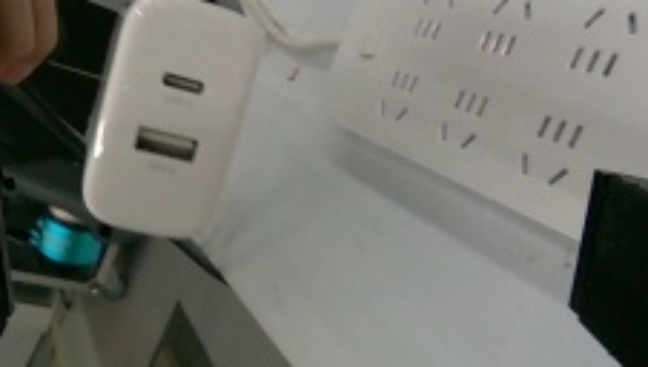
What's the straight distance from the spot at pixel (253, 299) over to the spot at pixel (87, 339)? (Unit: mm) Just the number.

2441

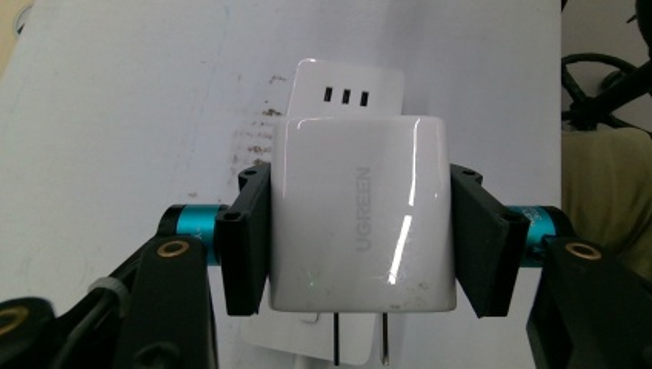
What's the straight distance from the spot at pixel (162, 108) over to the spot at pixel (186, 76)? (Unit: mm) Just the number.

37

